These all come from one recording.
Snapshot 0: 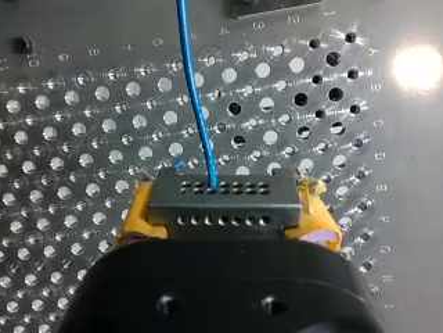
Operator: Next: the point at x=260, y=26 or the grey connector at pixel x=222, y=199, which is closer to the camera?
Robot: the grey connector at pixel x=222, y=199
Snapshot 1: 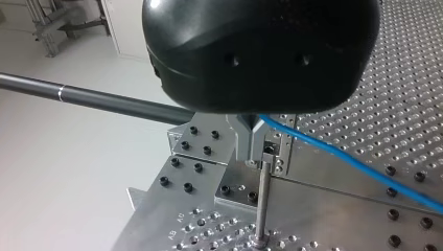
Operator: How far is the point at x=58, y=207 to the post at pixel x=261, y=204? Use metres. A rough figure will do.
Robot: ~1.19 meters
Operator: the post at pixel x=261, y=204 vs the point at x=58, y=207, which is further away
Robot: the point at x=58, y=207
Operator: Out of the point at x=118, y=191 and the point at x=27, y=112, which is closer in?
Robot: the point at x=118, y=191
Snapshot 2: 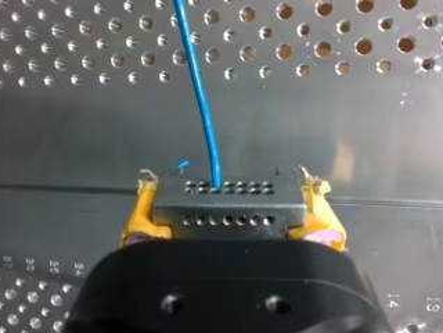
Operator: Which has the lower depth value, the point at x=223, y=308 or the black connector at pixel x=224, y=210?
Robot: the point at x=223, y=308
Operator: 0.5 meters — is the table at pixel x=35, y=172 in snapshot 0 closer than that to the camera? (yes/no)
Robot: yes
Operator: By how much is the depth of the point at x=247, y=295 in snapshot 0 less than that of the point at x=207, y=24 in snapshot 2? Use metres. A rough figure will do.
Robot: 0.17 meters
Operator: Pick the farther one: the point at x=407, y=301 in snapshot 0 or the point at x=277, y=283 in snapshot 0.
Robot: the point at x=407, y=301 in snapshot 0
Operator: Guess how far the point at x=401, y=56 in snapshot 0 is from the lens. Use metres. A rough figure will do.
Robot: ~0.25 meters
